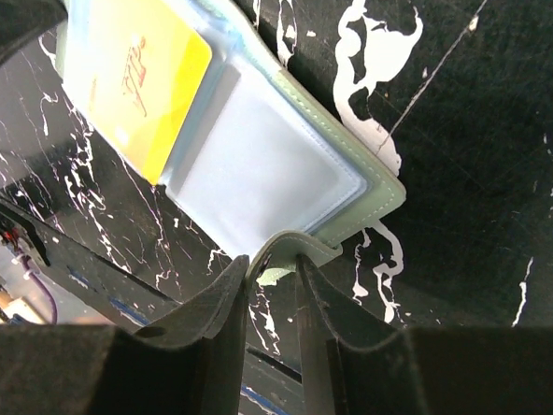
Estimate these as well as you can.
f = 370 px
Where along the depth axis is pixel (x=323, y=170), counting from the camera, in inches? 5.0 inches.
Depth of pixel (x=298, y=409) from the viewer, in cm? 27.1 centimeters.
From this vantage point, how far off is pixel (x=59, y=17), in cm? 16.0 centimeters.
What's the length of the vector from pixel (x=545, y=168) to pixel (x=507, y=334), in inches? 3.2 inches.
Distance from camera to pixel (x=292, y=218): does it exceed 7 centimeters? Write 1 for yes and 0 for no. 1
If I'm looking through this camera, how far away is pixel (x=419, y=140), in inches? 4.3 inches.
